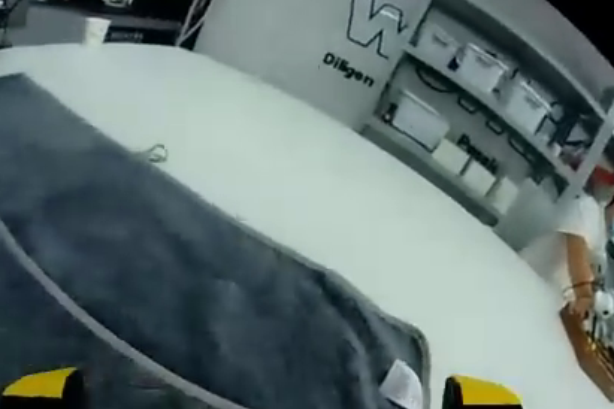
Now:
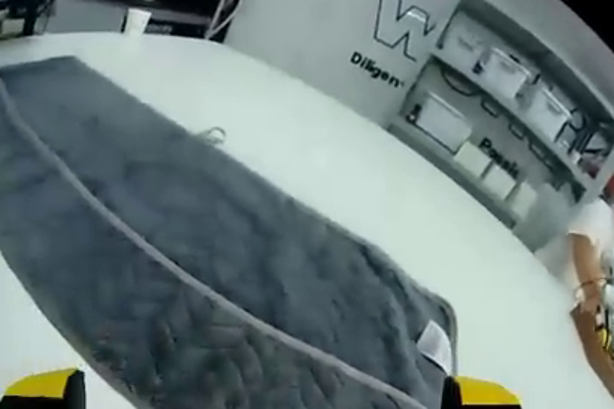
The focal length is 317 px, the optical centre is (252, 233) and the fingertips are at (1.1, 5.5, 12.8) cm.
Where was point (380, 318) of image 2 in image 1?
[335, 361]
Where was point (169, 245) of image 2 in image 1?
[86, 291]
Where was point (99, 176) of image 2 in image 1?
[22, 212]
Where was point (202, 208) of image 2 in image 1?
[130, 242]
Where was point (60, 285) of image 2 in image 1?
out of view
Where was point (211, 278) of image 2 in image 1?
[129, 329]
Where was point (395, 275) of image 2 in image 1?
[356, 304]
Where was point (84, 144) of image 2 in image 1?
[12, 174]
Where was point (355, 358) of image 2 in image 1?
out of view
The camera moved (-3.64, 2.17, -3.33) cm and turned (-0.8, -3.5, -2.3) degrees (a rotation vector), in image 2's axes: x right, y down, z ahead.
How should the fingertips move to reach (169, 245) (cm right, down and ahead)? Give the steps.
In image 1: (86, 291)
Lens distortion: too large to triangulate
Depth by eye ≈ 21.9 cm
Right of the camera ≈ -5.9 cm
Down from the camera ≈ 0.8 cm
From the fingertips = (right, down, depth) - fingertips = (-5.9, 0.8, 21.9) - (1.1, 5.5, 12.8) = (-7.0, -4.7, 9.1) cm
Would the fingertips close on that exact spot? no
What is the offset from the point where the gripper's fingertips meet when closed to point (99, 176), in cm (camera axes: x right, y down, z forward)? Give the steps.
In image 1: (22, 212)
Lens distortion: too large to triangulate
Depth by eye ≈ 24.4 cm
Right of the camera ≈ -13.1 cm
Down from the camera ≈ -4.9 cm
From the fingertips = (right, down, depth) - fingertips = (-13.1, -4.9, 24.4) - (1.1, 5.5, 12.8) = (-14.2, -10.4, 11.6) cm
Would the fingertips close on that exact spot? no
